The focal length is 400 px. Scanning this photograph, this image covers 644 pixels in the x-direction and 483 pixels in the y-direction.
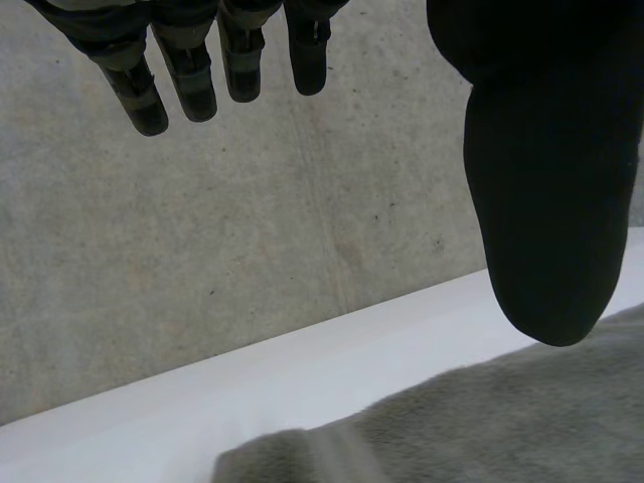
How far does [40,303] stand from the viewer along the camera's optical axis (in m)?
0.558

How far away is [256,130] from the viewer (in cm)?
64.8

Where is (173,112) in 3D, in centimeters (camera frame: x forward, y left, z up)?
(60.9, 23.2, 20.6)

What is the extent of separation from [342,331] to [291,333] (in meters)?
0.099

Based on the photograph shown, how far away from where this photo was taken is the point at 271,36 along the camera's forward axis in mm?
655

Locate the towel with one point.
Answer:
[483,424]

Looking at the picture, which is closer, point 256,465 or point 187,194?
point 256,465

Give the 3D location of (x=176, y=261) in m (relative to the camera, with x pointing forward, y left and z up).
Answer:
(0.612, 0.227, -0.025)

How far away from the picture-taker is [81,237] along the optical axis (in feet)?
1.880

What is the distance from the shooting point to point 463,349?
432mm

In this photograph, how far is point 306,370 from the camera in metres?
0.480

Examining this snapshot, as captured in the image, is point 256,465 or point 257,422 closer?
point 256,465

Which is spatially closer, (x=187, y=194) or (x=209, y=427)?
(x=209, y=427)

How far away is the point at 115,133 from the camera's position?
1.923ft

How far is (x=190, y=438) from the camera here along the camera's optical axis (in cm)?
37.8

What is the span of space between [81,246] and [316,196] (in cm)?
36.8

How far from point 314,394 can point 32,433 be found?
373 mm

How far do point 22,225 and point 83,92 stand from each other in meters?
0.211
